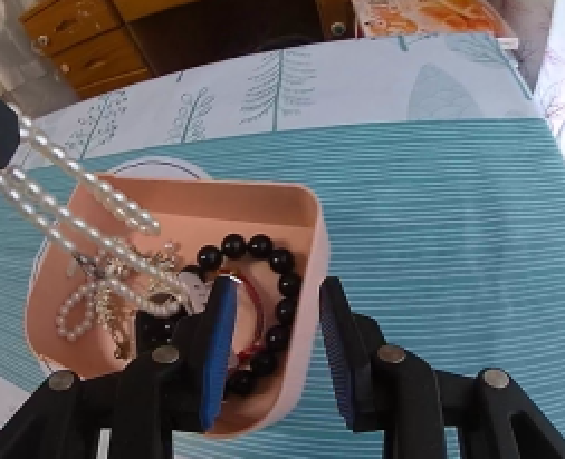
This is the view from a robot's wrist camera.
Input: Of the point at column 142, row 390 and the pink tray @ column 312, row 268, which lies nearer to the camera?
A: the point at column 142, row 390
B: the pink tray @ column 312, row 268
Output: A
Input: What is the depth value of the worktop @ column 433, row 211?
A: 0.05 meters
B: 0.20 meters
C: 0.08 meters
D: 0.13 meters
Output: B
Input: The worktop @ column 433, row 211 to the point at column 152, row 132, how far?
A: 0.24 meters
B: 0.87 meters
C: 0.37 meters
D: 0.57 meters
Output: A
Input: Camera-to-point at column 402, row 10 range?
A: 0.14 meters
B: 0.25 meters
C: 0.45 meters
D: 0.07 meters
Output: C
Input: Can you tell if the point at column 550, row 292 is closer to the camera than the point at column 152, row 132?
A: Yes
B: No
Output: A
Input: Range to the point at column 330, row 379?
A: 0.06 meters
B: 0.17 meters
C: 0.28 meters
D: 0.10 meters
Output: B
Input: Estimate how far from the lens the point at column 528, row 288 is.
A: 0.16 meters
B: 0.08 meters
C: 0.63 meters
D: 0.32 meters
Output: A
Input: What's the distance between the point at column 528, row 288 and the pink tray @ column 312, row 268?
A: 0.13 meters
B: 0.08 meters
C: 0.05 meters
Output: A
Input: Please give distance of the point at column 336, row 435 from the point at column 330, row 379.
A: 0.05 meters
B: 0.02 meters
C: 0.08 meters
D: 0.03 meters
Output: D
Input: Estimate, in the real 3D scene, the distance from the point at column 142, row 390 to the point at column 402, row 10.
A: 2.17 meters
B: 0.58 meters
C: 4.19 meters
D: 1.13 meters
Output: B
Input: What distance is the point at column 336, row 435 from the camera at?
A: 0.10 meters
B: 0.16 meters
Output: B
